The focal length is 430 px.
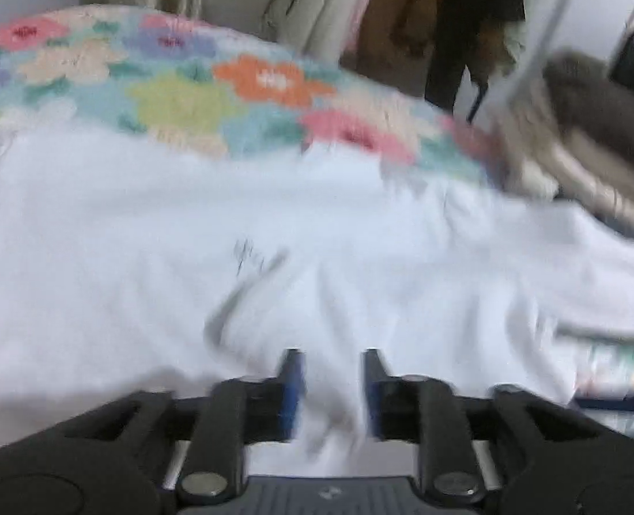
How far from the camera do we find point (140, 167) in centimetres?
34.9

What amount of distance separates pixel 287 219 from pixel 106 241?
0.15m

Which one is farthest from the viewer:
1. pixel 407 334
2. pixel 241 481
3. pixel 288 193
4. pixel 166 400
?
pixel 288 193

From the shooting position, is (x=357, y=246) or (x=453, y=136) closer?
(x=357, y=246)

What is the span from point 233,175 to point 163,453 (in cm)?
32.3

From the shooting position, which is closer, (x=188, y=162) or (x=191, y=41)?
(x=188, y=162)

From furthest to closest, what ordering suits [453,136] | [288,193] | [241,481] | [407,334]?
[453,136] → [288,193] → [407,334] → [241,481]

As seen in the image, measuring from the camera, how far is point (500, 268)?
0.40 m

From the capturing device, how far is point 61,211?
292mm

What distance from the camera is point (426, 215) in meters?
0.43

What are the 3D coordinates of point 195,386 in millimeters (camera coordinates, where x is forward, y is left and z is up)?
(227, 69, -72)

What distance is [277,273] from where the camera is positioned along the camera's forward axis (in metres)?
0.31

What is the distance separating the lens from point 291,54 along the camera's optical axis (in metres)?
0.74

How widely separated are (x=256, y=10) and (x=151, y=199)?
3.686 ft

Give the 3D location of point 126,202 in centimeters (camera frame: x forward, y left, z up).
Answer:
(31.7, 15.2, 4.4)

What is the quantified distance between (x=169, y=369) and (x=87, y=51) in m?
0.56

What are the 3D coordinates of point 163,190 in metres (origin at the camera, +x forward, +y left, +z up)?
(0.336, 0.126, 0.056)

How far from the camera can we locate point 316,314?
29.0 cm

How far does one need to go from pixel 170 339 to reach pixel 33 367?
8.7cm

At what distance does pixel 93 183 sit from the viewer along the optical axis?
0.32 m

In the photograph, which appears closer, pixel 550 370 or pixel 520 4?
pixel 550 370

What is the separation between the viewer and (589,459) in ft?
0.19

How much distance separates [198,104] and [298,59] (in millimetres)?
320
